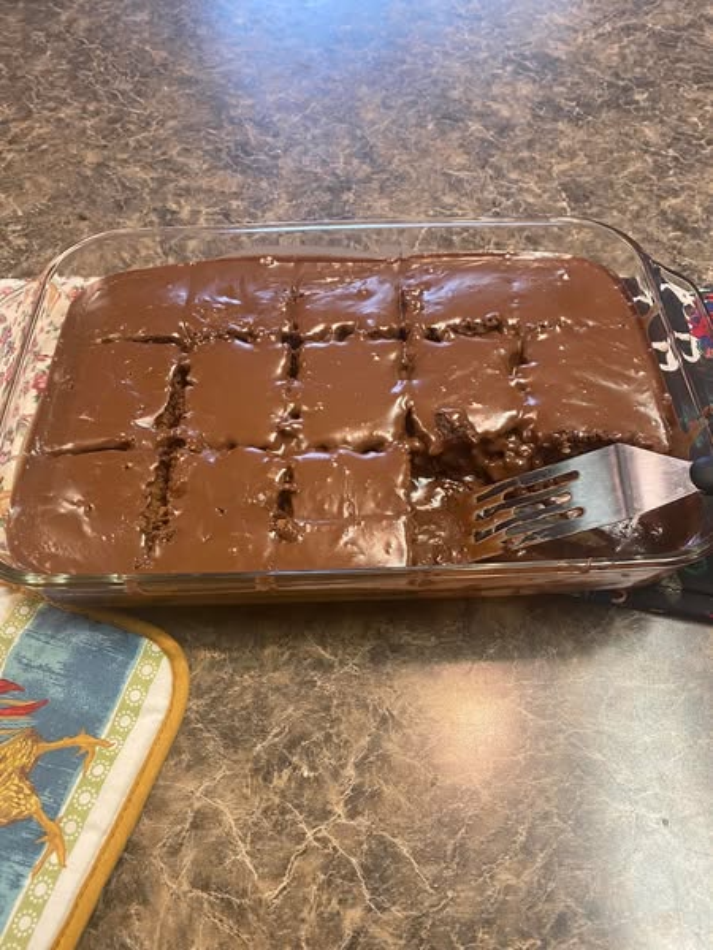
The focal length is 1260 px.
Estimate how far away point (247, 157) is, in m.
0.764
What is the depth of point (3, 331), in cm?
66.4
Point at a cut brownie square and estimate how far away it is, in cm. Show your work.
Location: (594, 390)
Edges: (523, 355), (667, 423)
Size in pixels = sqrt((667 - 523)^2 + (423 - 355)^2) = 159 px
Real size ≈ 7.6 cm
Distance = focal length * real size / size in pixels = 1260 * 7.6 / 159 = 60.2 cm
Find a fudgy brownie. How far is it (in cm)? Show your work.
Location: (322, 407)
Edges: (22, 464), (650, 350)
Size in pixels = sqrt((650 - 22)^2 + (464 - 350)^2) = 638 px
Real size ≈ 30.4 cm
Distance = focal length * real size / size in pixels = 1260 * 30.4 / 638 = 60.0 cm
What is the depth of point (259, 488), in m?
0.576
